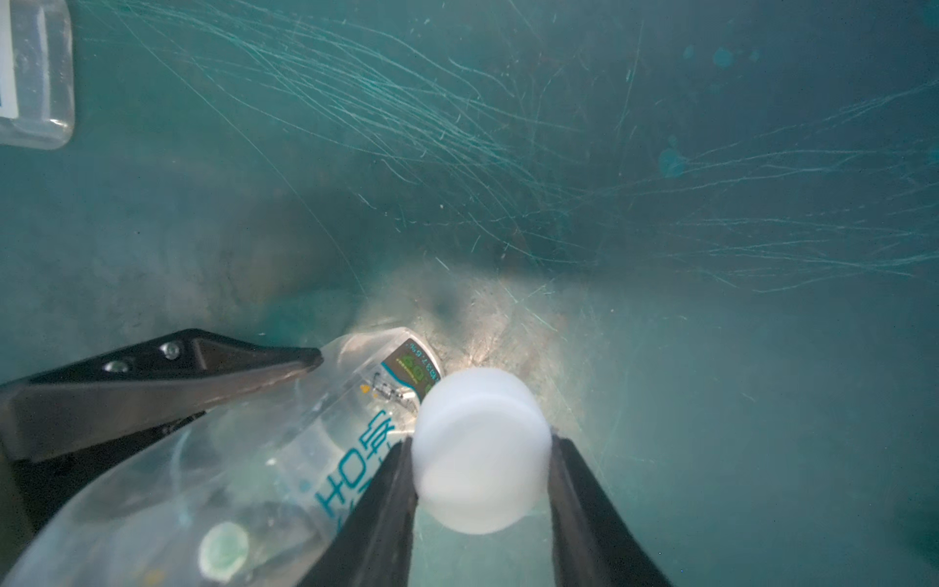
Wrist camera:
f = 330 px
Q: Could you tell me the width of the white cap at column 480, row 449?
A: Maybe 1.5in.
